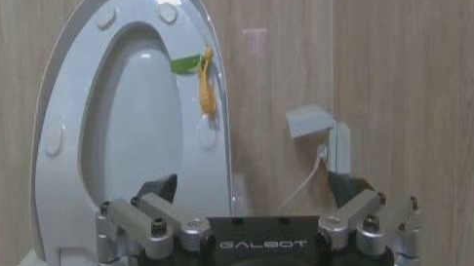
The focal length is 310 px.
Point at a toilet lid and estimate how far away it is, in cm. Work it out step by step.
Location: (109, 98)
Endpoints: (35, 116), (227, 107)
Span in the image = sqrt((227 - 35)**2 + (116 - 107)**2) = 192 px
True span ~ 37.9 cm
Distance from the camera = focal length * true span / span in the image = 310 * 37.9 / 192 = 61.2 cm
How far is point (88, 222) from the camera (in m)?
0.600
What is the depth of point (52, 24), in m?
0.943
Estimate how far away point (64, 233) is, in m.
0.611
